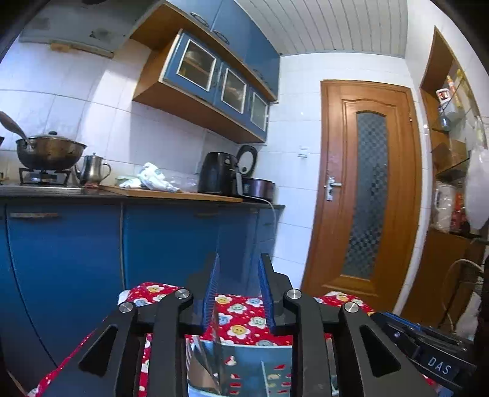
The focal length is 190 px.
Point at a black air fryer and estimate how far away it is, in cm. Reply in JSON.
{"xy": [218, 173], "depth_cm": 113.1}
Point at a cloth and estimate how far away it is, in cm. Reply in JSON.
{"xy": [241, 315], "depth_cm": 33.9}
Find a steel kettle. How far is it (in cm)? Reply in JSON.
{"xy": [90, 174], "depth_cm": 66.0}
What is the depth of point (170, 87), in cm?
73.5
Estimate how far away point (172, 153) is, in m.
1.165
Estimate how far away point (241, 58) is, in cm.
99.8
